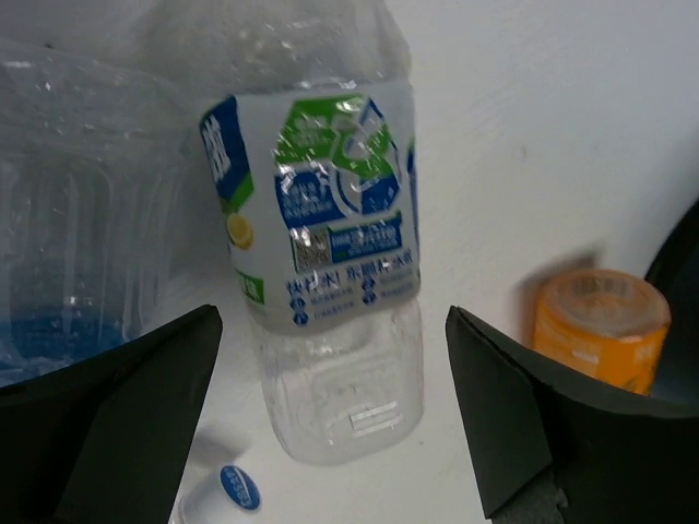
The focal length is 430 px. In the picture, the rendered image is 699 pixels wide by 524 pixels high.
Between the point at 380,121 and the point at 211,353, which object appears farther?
the point at 211,353

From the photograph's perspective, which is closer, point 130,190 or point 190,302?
point 130,190

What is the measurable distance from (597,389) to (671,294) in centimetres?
25.5

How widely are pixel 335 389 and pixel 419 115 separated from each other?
14.3 centimetres

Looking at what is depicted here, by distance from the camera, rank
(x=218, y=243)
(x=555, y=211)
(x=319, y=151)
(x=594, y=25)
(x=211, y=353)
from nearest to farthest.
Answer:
(x=319, y=151)
(x=211, y=353)
(x=218, y=243)
(x=594, y=25)
(x=555, y=211)

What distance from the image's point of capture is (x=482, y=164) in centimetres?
20.5

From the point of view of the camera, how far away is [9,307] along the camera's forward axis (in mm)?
156

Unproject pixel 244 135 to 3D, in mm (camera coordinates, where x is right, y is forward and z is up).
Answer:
(-26, 105, 33)

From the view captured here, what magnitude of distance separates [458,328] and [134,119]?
13.0 centimetres

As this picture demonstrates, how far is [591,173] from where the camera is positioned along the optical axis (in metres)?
0.232

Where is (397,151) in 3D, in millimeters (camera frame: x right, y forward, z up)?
(13, 119, 33)

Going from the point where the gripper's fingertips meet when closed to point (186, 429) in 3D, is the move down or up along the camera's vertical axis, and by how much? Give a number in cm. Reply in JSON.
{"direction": "down", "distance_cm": 3.0}

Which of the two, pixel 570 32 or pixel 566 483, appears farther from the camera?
pixel 570 32

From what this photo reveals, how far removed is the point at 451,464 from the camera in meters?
0.297

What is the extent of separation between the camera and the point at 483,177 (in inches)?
8.19

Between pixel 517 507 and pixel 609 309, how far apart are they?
0.174m

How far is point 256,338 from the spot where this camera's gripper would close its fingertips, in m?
0.064

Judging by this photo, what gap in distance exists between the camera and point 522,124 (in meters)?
0.204

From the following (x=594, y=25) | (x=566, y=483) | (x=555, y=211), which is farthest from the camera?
(x=555, y=211)

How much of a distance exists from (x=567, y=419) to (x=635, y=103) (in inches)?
8.77

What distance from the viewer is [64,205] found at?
0.491ft

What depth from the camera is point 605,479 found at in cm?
6.0

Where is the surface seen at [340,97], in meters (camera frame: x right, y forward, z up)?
(-0.002, 0.105, 0.042)

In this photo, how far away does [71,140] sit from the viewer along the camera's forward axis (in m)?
0.143

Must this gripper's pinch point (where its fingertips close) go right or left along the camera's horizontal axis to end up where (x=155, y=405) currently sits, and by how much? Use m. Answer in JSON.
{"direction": "left", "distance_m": 0.041}

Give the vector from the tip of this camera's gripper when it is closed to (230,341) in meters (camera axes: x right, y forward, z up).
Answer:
(-0.048, 0.046, -0.017)

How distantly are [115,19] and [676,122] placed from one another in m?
0.280
